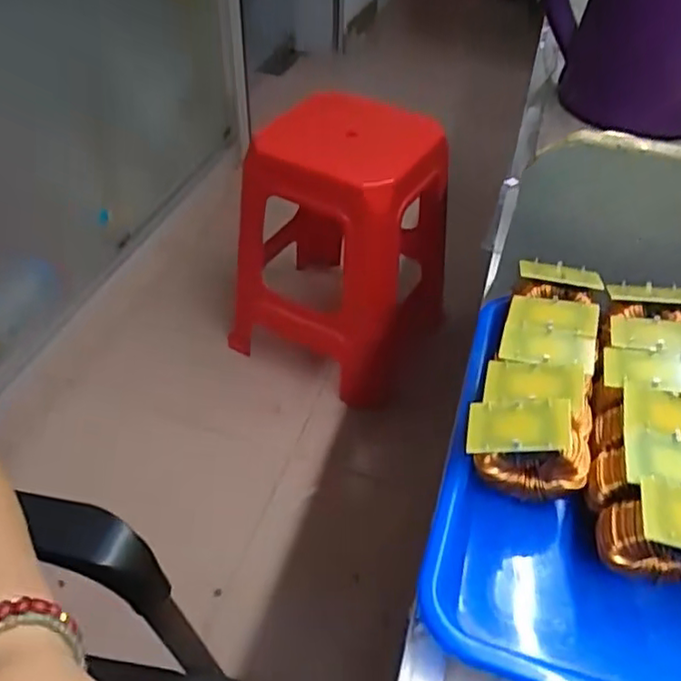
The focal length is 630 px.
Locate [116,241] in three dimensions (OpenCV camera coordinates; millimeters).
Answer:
(-470, -207, 1330)

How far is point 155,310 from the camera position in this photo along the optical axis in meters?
1.34

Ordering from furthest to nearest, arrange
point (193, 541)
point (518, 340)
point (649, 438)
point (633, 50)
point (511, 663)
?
point (193, 541)
point (633, 50)
point (518, 340)
point (649, 438)
point (511, 663)

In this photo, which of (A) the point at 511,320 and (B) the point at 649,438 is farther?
(A) the point at 511,320

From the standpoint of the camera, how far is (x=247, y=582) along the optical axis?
110.2 cm

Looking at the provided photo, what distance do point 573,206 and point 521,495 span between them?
0.663ft

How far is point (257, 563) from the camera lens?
3.698 feet

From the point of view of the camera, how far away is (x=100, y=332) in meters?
1.30

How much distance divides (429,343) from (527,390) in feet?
3.19

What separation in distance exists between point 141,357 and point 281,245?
371 millimetres

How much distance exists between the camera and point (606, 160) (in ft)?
1.29

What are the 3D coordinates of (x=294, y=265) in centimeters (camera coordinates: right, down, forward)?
(-10.3, -16.9, 142.9)

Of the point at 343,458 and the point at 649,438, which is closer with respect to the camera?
the point at 649,438

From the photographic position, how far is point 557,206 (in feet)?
1.40

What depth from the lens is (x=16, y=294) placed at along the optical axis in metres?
1.10

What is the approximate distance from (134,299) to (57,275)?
0.732ft

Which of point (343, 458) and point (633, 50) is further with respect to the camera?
point (343, 458)

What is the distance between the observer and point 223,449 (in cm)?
118.4

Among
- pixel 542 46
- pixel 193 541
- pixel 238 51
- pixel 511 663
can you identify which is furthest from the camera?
pixel 238 51

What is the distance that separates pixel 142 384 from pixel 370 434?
47.0cm

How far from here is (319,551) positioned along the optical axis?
1101mm

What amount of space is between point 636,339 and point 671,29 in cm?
45.7

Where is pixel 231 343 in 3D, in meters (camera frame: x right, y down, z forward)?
(-0.234, 0.007, 1.356)
